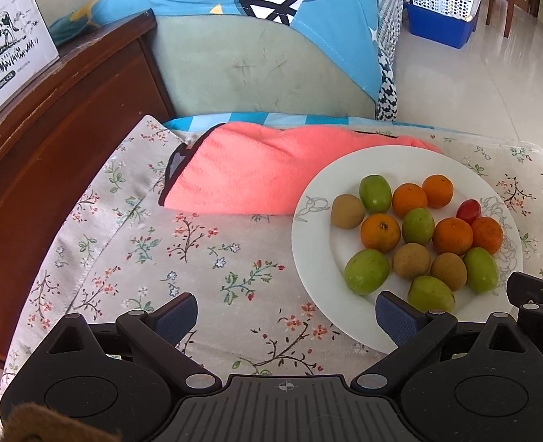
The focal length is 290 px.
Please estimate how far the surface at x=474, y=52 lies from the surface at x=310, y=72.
about 60.9 in
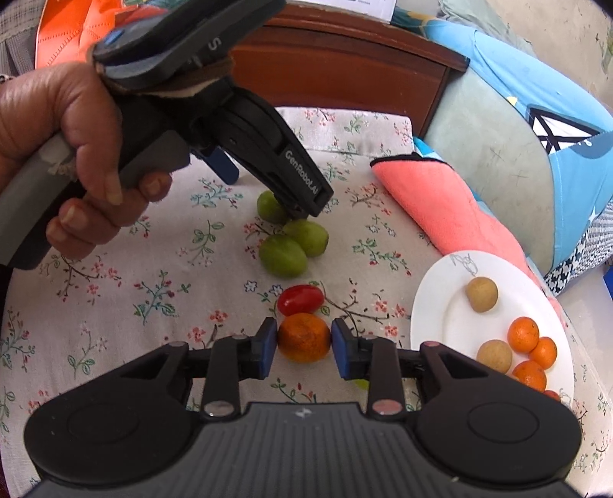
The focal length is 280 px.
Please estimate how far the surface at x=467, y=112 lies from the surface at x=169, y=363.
about 19.5 in
